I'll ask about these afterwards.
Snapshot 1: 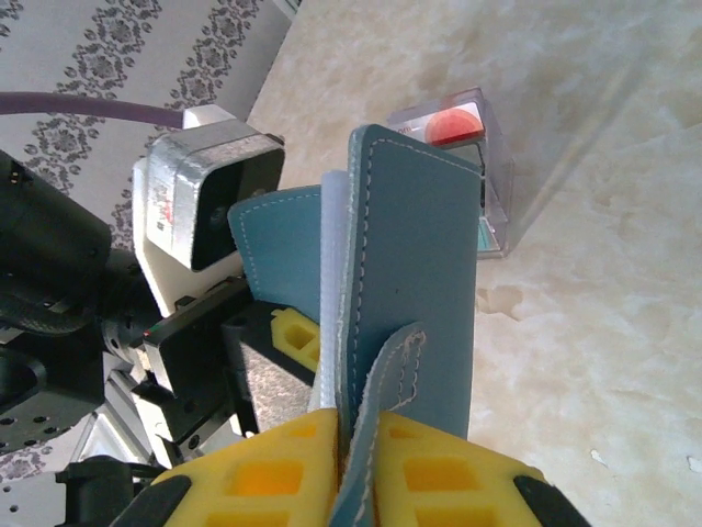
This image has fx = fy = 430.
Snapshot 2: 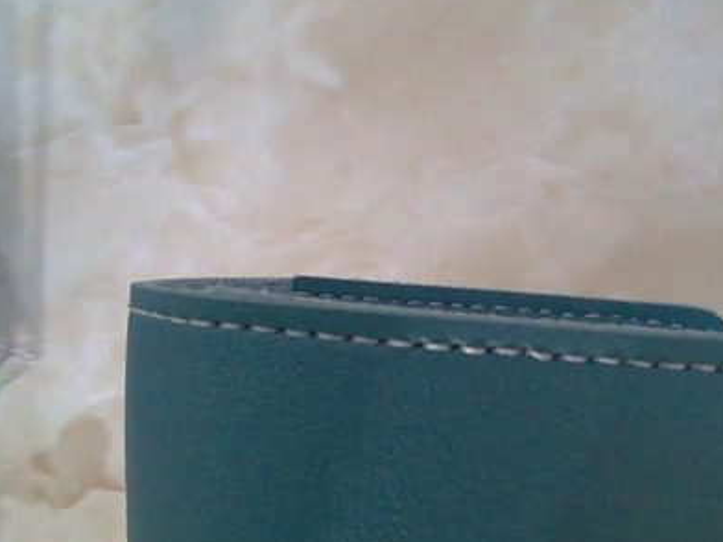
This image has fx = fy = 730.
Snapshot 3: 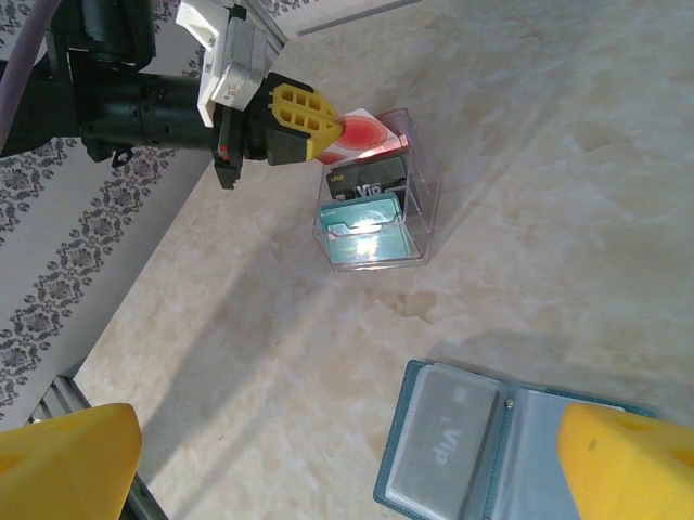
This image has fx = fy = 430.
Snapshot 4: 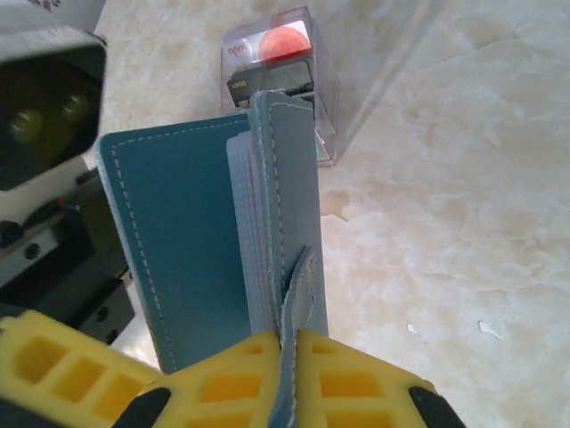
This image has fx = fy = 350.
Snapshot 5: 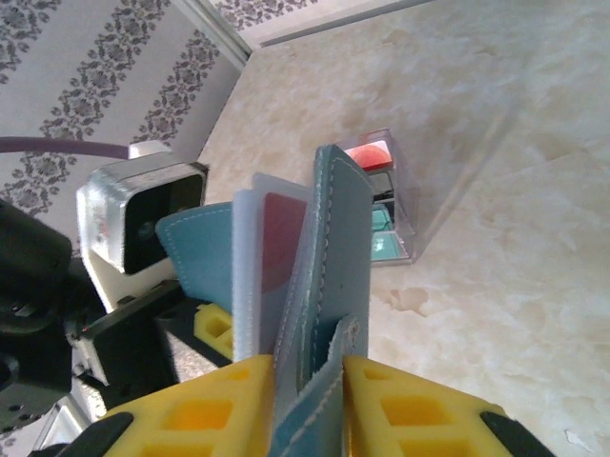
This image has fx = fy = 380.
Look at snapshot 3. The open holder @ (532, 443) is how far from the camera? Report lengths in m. Around 0.257 meters.
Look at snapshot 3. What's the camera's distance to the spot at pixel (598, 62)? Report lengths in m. Roughly 0.374 meters.
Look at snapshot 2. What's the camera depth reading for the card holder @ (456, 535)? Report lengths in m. Around 0.057 meters.
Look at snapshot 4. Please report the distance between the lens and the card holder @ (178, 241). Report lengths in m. About 0.101 meters.
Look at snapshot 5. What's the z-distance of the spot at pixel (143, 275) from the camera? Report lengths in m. The camera is 0.186 meters from the spot at pixel (143, 275).
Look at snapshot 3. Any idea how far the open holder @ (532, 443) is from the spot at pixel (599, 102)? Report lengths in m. ~0.281 meters
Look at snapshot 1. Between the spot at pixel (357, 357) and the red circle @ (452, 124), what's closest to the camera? Going with the spot at pixel (357, 357).
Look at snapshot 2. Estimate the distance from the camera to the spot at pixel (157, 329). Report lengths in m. Somewhere near 0.062 meters.
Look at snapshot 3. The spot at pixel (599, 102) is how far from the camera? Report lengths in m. It's 0.354 meters away.
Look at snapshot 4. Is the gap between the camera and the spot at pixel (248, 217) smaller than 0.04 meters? No
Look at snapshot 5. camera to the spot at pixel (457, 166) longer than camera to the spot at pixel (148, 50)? No
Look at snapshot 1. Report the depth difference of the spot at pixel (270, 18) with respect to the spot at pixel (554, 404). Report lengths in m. I'd say 0.476 meters.
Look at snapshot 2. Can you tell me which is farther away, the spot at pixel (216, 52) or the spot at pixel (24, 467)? The more distant is the spot at pixel (24, 467).
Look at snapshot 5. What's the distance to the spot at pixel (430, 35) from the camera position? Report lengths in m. It's about 0.507 meters away.
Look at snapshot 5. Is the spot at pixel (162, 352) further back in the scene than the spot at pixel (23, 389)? No
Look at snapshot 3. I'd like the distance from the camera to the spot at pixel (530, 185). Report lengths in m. That's 0.354 meters.
